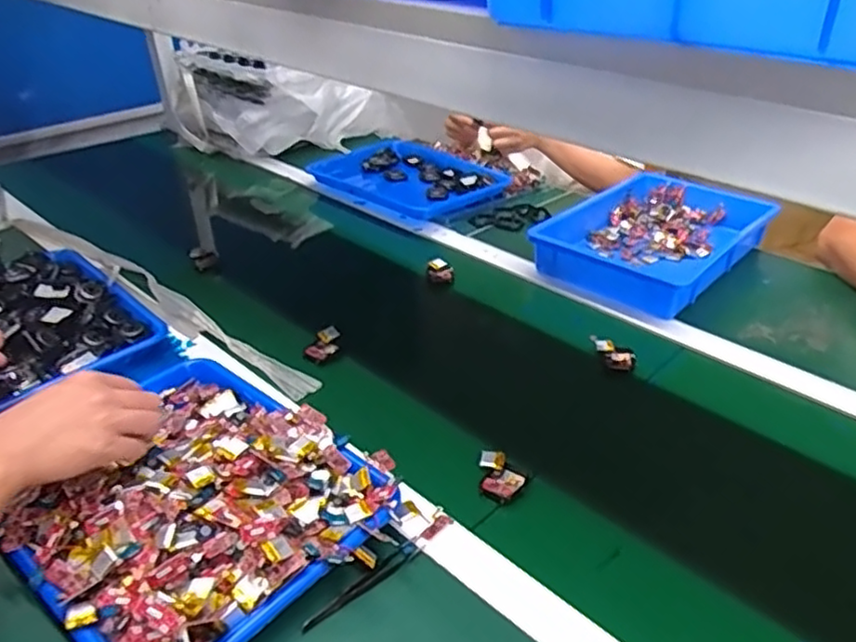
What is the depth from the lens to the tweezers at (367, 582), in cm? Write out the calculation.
Edges: (302, 633), (416, 545)
Real size across the line of sight ≈ 11.7 cm
Size in pixels = √((416 − 302)² + (633 − 545)²) = 144 px
Focal length ≈ 670 px
Depth = focal length × real size ÷ size in pixels = 670 × 11.7 ÷ 144 = 54.4 cm
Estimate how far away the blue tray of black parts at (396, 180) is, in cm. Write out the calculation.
Edges: (307, 168), (510, 182)
Real size across the line of sight ≈ 38.6 cm
Size in pixels = √((510 − 307)² + (182 − 168)²) = 203 px
Depth = focal length × real size ÷ size in pixels = 670 × 38.6 ÷ 203 = 127.4 cm
